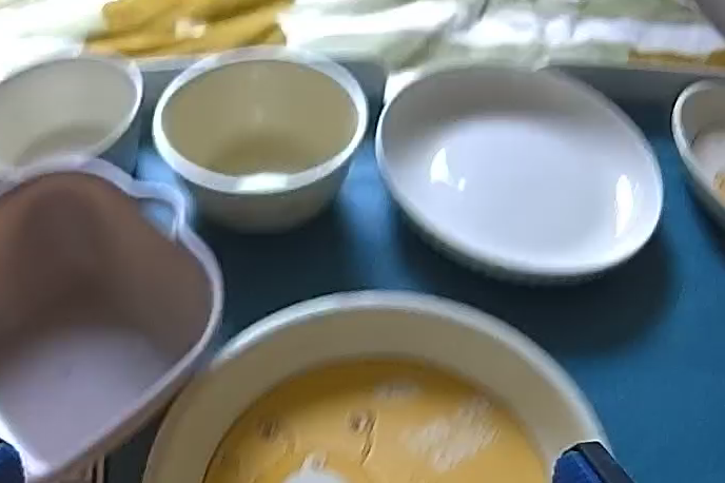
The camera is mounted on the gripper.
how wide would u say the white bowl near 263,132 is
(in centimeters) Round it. Approximately 11 centimeters.
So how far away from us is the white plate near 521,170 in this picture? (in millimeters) Approximately 399 millimeters.
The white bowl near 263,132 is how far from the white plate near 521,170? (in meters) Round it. Approximately 0.17 meters.
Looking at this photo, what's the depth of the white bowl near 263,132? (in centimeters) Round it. Approximately 39 centimeters.
